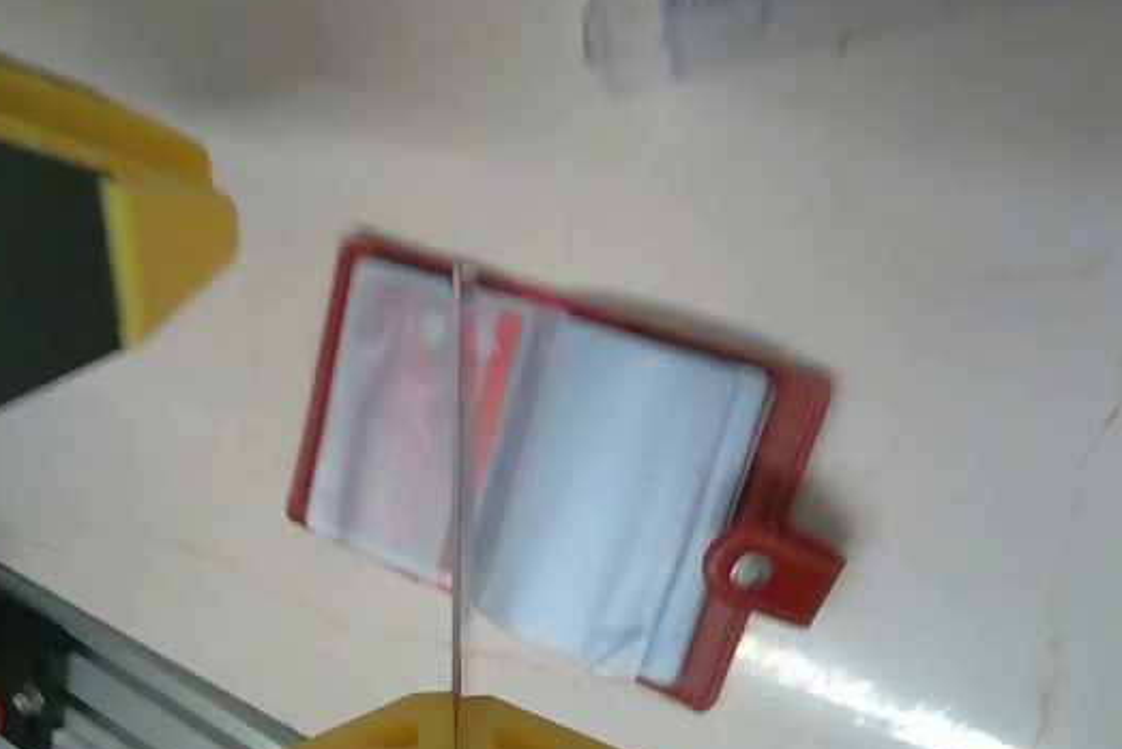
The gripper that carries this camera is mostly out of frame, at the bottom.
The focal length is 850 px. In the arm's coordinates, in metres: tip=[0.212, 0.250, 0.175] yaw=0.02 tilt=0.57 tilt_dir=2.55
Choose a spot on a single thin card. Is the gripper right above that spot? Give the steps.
Single thin card: pixel (458, 479)
Going straight down, the gripper lands at: (719, 488)
Error right in the image ~ -0.083 m
Error up in the image ~ -0.007 m
Image right, in the arm's axes = (cos(yaw), sin(yaw)) = (cos(0.02), sin(0.02)) = (1.000, 0.020)
Image up, in the arm's axes = (-sin(yaw), cos(yaw)) = (-0.020, 1.000)
Move = error right * image right + error up * image up = -0.083 * (1.000, 0.020) + (-0.007) * (-0.020, 1.000) = (-0.083, -0.009) m
New position = tip + move = (0.212, 0.250) + (-0.083, -0.009) = (0.129, 0.241) m
Distance to move = sqrt((-0.083)**2 + (-0.009)**2) = 0.083 m
Lined up (within 0.02 m)? 0.083 >= 0.02, so no
